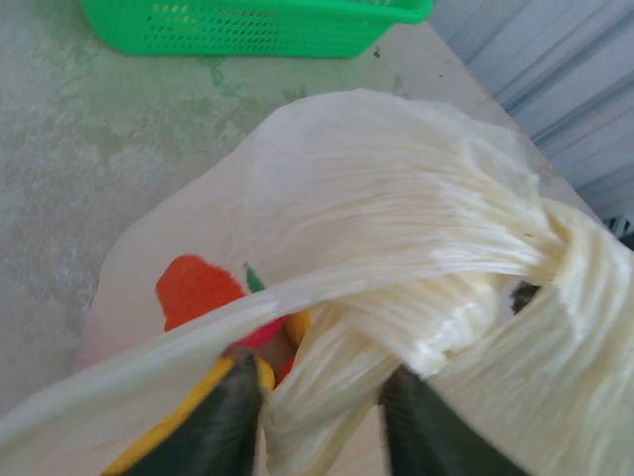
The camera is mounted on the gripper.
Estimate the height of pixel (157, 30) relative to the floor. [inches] about 1.7 in
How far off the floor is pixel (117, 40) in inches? about 0.8 in
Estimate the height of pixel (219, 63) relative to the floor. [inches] about 0.0 in
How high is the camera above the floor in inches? about 11.7 in
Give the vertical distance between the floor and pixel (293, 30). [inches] about 2.0 in
